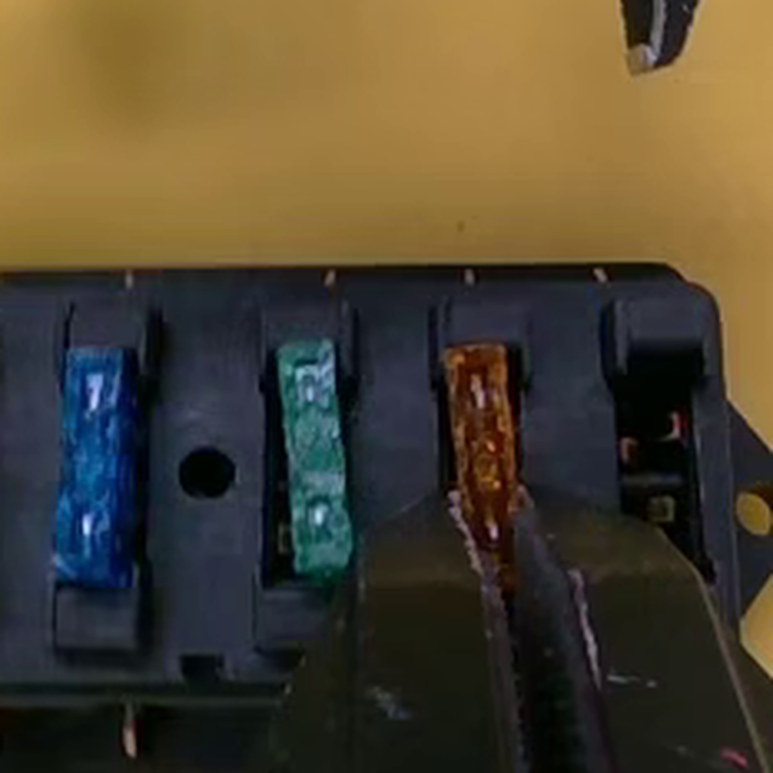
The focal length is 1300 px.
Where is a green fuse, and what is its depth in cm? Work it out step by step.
Location: (320, 519)
Opposite edges: (303, 341), (326, 582)
Size in pixels = sqrt((326 - 303)**2 + (582 - 341)**2) = 242 px
Physical size ~ 2.0 cm
Distance from the camera = focal length * physical size / size in pixels = 1300 * 2.0 / 242 = 10.7 cm
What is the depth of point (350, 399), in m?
0.11
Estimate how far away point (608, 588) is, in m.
0.08
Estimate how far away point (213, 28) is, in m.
0.15
